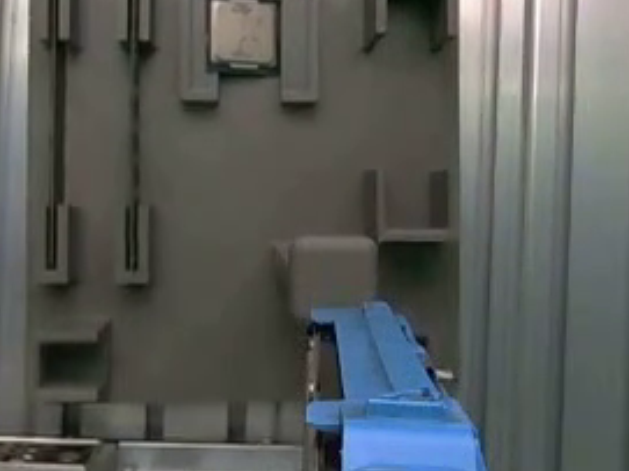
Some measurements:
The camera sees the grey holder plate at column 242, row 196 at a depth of 442 mm.
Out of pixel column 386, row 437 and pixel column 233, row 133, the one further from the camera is pixel column 233, row 133.
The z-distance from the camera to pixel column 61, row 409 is 449 mm.
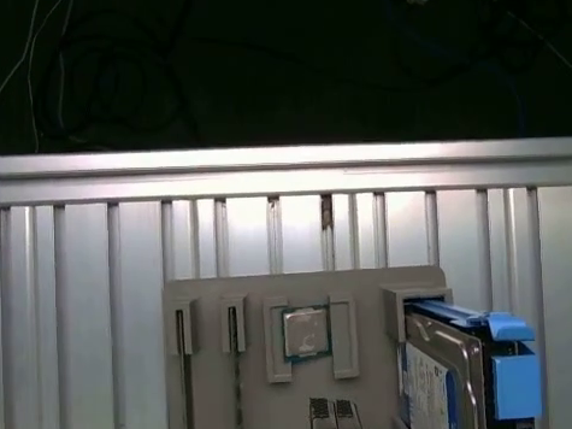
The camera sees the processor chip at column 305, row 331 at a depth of 336 mm.
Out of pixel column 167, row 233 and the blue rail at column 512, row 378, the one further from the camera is pixel column 167, row 233.
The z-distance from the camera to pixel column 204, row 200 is 361 mm.
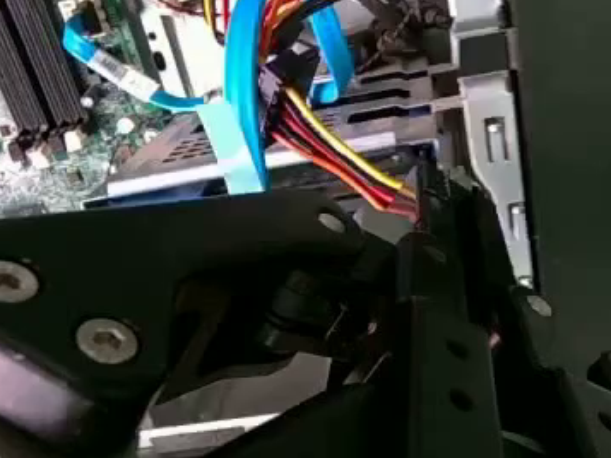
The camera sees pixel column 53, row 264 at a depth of 81 mm.
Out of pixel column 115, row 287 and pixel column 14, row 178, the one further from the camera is pixel column 14, row 178.
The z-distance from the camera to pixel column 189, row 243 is 95 mm.
